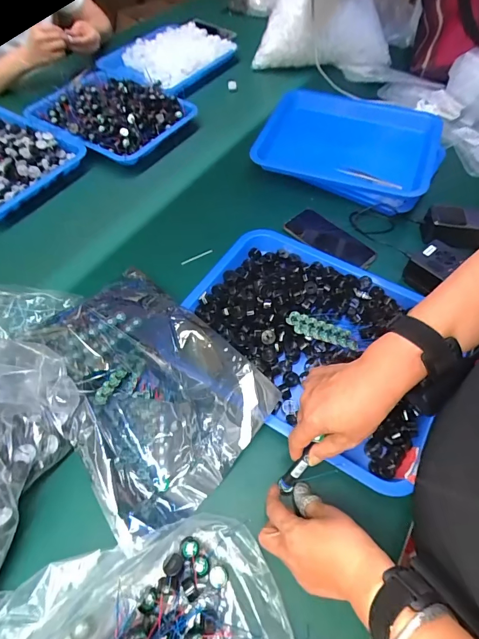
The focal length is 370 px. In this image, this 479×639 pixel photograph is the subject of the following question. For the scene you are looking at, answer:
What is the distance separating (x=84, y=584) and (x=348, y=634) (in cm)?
26.8

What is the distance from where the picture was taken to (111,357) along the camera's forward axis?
0.502 metres

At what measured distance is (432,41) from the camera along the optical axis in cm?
97.8

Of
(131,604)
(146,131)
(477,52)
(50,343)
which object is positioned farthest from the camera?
(477,52)

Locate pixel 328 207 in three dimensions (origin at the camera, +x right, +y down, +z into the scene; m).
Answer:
(0.174, -0.219, 0.730)

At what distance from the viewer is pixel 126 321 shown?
1.706 ft

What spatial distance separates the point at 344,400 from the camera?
1.197ft

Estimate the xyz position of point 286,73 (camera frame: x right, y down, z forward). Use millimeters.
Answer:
(116, -610, 928)

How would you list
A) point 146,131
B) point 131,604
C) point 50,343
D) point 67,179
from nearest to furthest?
point 131,604 → point 50,343 → point 67,179 → point 146,131

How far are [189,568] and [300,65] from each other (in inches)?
42.07

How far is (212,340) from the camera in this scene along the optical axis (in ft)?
1.622

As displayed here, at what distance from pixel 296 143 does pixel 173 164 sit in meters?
0.274

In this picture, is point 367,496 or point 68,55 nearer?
point 367,496

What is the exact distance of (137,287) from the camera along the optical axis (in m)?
0.594

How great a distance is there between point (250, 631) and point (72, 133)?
86.1cm

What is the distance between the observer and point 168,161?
79.7 cm

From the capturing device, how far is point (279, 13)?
80.7 cm

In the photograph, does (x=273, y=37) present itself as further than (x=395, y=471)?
Yes

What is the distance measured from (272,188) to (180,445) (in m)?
0.555

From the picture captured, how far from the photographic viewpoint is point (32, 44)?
842 mm

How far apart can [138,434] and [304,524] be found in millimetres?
232

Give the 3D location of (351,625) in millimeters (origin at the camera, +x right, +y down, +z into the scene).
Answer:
(112, 307, 374)

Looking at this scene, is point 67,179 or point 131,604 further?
point 67,179
